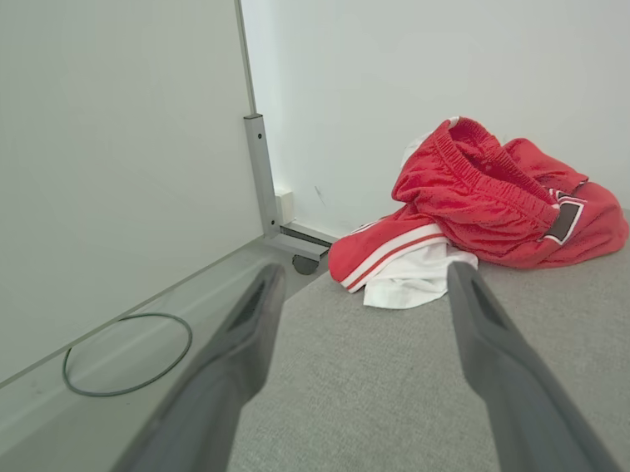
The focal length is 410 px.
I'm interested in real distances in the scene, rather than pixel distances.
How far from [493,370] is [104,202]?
0.778m

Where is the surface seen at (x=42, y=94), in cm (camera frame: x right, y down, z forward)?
(-39.6, -20.7, 64.3)

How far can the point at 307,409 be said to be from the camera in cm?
27.0

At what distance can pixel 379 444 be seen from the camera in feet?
0.777

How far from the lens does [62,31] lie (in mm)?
647

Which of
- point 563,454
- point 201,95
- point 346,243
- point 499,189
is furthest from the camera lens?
point 201,95

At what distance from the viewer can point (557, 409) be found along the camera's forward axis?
6.1 cm

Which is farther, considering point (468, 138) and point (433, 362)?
point (468, 138)

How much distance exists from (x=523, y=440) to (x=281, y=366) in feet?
0.859

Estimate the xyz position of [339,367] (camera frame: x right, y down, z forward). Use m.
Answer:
(0.019, 0.097, 0.291)

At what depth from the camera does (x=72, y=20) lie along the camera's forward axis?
2.145 feet

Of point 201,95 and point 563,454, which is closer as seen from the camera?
point 563,454

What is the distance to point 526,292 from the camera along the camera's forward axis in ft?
1.046

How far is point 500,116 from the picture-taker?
2.268 ft

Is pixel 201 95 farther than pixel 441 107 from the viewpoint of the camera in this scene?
Yes

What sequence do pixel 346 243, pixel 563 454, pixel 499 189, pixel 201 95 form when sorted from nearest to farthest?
pixel 563 454, pixel 499 189, pixel 346 243, pixel 201 95

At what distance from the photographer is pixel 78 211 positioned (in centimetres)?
71.1

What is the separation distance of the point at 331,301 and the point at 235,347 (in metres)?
0.283

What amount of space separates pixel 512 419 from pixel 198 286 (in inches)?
39.21

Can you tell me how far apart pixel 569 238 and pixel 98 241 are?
727mm

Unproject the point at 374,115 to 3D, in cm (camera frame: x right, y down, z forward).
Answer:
(12.6, -25.1, 86.0)

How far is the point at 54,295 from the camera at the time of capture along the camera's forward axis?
0.705 m

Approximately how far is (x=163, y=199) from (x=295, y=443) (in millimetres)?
670
